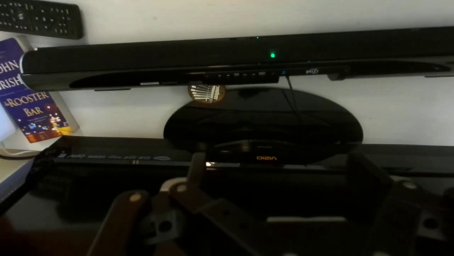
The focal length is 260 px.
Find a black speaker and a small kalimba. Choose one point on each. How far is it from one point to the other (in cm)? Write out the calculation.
Black speaker: pixel (142, 62), depth: about 40.9 cm
Small kalimba: pixel (207, 93), depth: about 46.5 cm
Gap across the image: about 10.7 cm
Depth gap = 46.5 - 40.9 = 5.6 cm
Straight-line distance = sqrt(gap across the image^2 + depth gap^2) = sqrt(10.7^2 + 5.6^2) = 12.1 cm
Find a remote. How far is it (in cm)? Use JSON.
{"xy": [42, 19], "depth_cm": 41.6}
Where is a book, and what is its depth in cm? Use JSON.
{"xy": [35, 103], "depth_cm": 48.8}
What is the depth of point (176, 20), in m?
0.440
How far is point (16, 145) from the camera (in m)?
0.569
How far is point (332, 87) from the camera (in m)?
0.483
